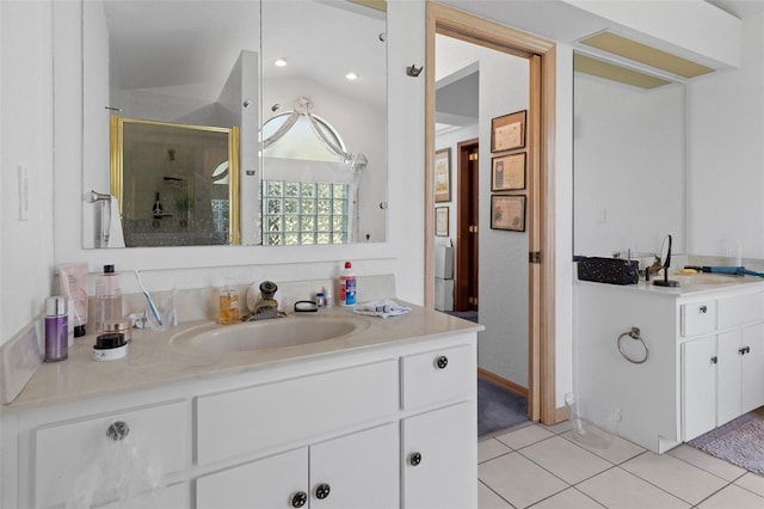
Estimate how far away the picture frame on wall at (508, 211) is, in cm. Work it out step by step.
Edge pixels: (508, 194), (508, 231)
Real size across the view ≈ 24.1 cm
Apparent size = 231 - 194 = 37 px
Focal length ≈ 440 px
Depth = focal length * real size / apparent size = 440 * 24.1 / 37 = 286.6 cm
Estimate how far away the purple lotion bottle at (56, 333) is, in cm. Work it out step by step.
Edge pixels: (57, 295), (56, 361)
Real size across the view ≈ 15.4 cm
Apparent size = sqrt((57 - 56)^2 + (361 - 295)^2) = 66 px
Depth = focal length * real size / apparent size = 440 * 15.4 / 66 = 102.7 cm
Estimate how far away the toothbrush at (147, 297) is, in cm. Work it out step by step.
Edge pixels: (135, 269), (161, 326)
Real size across the view ≈ 19.0 cm
Apparent size = sqrt((161 - 135)^2 + (326 - 269)^2) = 63 px
Depth = focal length * real size / apparent size = 440 * 19.0 / 63 = 132.7 cm
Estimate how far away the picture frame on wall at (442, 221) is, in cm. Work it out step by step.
Edge pixels: (442, 206), (441, 236)
Real size across the view ≈ 40.7 cm
Apparent size = sqrt((442 - 441)^2 + (236 - 206)^2) = 30 px
Depth = focal length * real size / apparent size = 440 * 40.7 / 30 = 596.9 cm
